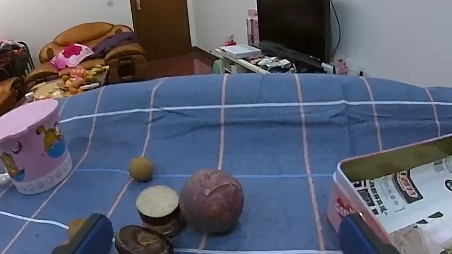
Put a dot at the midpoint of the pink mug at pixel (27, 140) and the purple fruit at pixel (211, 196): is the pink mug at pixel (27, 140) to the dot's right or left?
left

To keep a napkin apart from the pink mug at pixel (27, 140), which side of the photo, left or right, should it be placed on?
right

